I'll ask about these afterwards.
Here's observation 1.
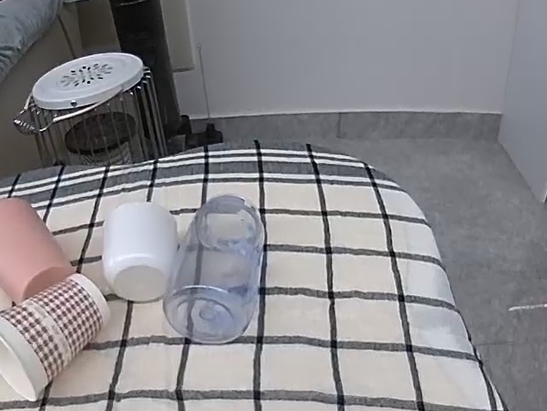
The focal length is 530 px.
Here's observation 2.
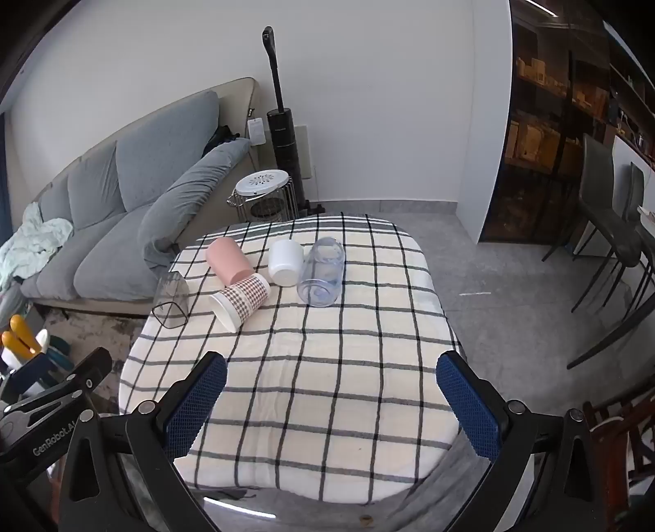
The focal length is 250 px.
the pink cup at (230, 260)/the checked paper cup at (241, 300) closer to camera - The checked paper cup.
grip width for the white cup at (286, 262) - 6.3 centimetres.
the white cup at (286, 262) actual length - 8.9 centimetres.
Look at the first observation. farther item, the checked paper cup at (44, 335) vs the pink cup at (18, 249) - The pink cup.
